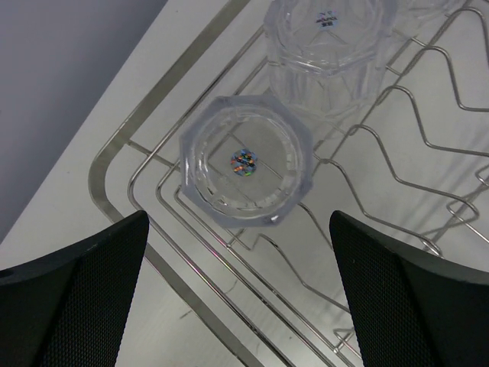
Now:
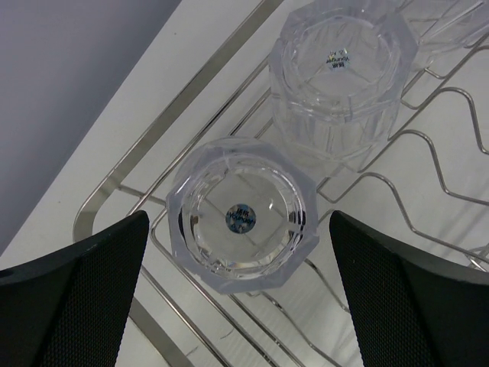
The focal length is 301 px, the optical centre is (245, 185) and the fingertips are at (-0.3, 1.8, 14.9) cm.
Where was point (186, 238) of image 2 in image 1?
[195, 179]
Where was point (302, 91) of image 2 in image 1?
[294, 48]
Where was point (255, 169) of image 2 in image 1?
[258, 118]
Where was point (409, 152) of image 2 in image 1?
[395, 111]
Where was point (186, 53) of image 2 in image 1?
[186, 23]
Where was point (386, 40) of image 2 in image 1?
[370, 1]
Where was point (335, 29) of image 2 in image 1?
out of view
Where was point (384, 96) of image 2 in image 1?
[368, 50]
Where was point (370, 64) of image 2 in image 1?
[355, 22]
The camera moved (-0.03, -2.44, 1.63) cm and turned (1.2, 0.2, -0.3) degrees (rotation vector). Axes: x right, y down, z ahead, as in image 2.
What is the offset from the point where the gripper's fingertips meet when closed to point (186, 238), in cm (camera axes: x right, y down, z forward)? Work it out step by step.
Same point in image 1: (195, 179)
Lens distortion: small
With the camera's turn undone = (195, 179) rotated by (-1.2, -0.2, 0.3) degrees = (194, 185)
Parallax in y = 185 - 238 = -53 px
Pixels from centre = 185 - 185 = 0 px
Depth = (focal length · move down - pixels from centre · move ahead) / parallax = (301 · (-2.44) - 0 · 1.63) / (-53) = (-734.44 - 0) / (-53) = -734.44 / (-53) = 13.9 cm
Right of the camera = (x - centre x) · depth / focal length = (186 - 245) · 13.9 / 301 = -2.7 cm
Down from the camera = (y - centre y) · depth / focal length = (238 - 185) · 13.9 / 301 = 2.4 cm
From the fingertips = (right, down, depth) - fingertips = (-2.7, 2.4, 13.9) - (-0.3, 1.8, 14.9) = (-2.4, 0.6, -1.0) cm
Is that point where the fingertips would close? maybe
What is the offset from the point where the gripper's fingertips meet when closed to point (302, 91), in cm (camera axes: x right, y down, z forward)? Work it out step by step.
Same point in image 1: (294, 48)
Lens distortion: small
With the camera's turn undone = (294, 48) rotated by (-1.2, -0.2, 0.3) degrees = (293, 56)
Parallax in y = 56 - 91 = -35 px
Pixels from centre = 56 - 185 = -129 px
Depth = (focal length · move down - pixels from centre · move ahead) / parallax = (301 · (-2.44) - (-129) · 1.63) / (-35) = (-734.44 - (-210.27)) / (-35) = -524.17 / (-35) = 15.0 cm
Right of the camera = (x - centre x) · depth / focal length = (302 - 245) · 15.0 / 301 = 2.8 cm
Down from the camera = (y - centre y) · depth / focal length = (91 - 185) · 15.0 / 301 = -4.7 cm
From the fingertips = (right, down, depth) - fingertips = (2.8, -4.7, 15.0) - (-0.3, 1.8, 14.9) = (3.1, -6.5, 0.1) cm
Is that point where the fingertips would close? no
